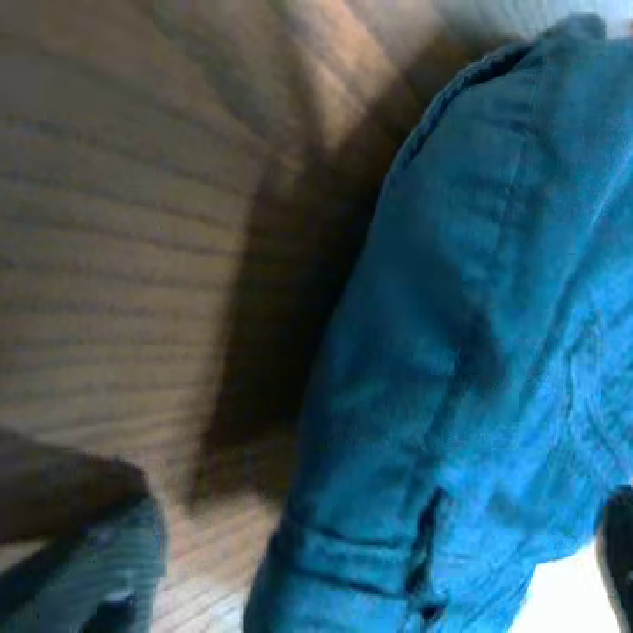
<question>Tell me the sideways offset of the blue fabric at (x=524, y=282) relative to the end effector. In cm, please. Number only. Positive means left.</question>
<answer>-3.1</answer>
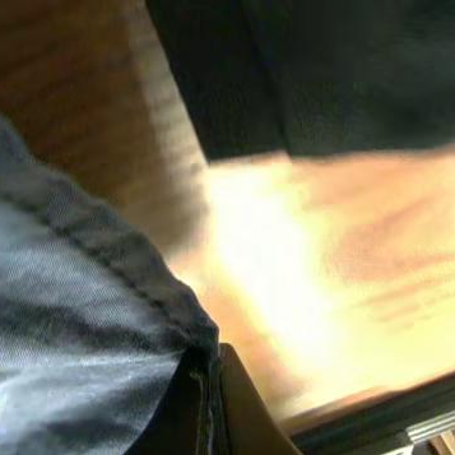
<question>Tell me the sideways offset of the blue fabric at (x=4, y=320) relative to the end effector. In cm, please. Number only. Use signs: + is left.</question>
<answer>5.5</answer>
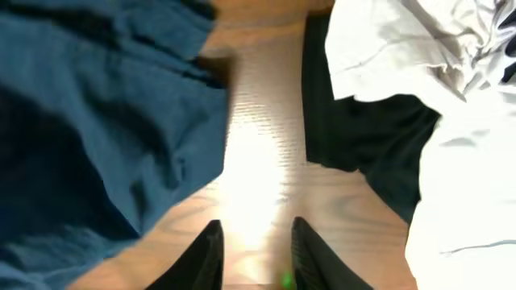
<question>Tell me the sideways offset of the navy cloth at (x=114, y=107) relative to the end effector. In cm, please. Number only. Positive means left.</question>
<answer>15.5</answer>
